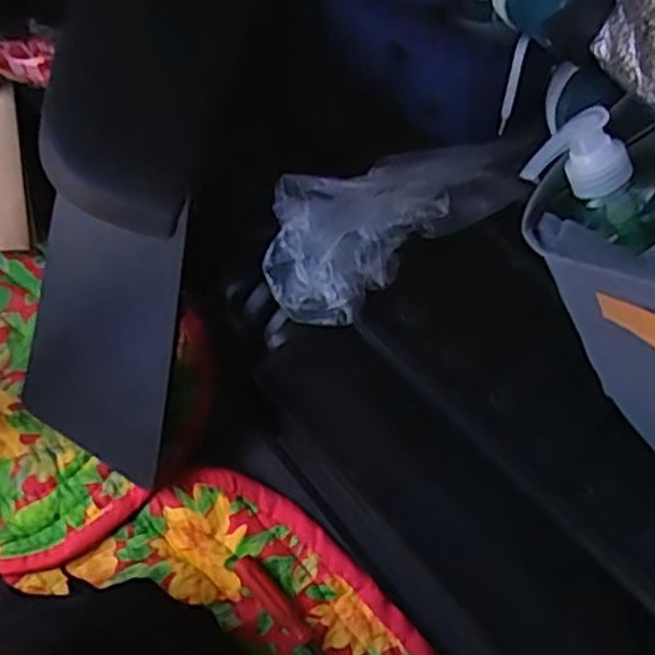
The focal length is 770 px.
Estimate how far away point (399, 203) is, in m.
0.555
